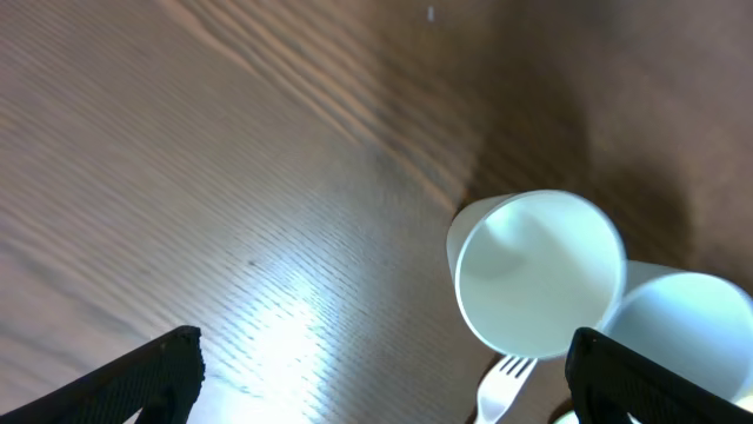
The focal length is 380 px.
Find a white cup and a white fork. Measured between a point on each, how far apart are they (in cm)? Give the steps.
White cup: at (534, 243), depth ≈ 25.1 cm
White fork: at (506, 377), depth ≈ 26.5 cm
Gap across the image ≈ 9.6 cm
Depth gap = 26.5 - 25.1 = 1.4 cm
Straight-line distance = sqrt(gap across the image^2 + depth gap^2) = sqrt(9.6^2 + 1.4^2) = 9.7 cm
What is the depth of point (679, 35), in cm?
24.3
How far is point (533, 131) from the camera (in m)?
0.249
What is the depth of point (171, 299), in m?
0.260
